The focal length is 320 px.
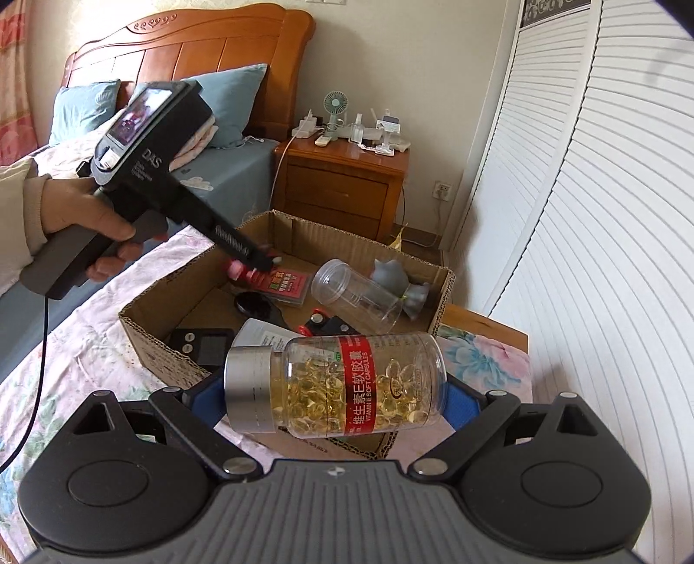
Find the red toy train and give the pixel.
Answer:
(248, 273)

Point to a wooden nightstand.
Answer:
[343,182]

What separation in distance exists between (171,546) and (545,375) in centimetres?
56.8

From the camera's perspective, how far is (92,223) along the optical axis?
0.492 ft

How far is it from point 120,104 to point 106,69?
30.1 centimetres

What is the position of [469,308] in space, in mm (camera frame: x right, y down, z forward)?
(460, 39, 1053)

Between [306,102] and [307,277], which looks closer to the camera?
[307,277]

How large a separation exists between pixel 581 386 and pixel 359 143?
1.148 metres

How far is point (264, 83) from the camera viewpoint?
3.550 ft

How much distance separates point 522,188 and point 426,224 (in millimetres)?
790

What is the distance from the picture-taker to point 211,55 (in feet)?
3.463

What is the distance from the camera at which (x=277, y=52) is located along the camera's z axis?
3.329ft

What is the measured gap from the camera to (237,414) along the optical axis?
0.349ft

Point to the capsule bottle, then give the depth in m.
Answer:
[338,386], 0.109 m

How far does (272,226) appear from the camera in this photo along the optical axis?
421 mm

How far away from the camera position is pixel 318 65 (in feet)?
3.733

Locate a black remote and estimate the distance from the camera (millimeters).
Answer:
(256, 306), 331 millimeters

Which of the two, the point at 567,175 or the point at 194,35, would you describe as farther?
the point at 194,35

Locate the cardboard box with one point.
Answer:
(143,321)

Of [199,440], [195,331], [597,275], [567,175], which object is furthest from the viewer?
[567,175]

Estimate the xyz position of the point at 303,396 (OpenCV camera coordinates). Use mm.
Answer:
(-11, 34, 108)

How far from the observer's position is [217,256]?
34.9 centimetres
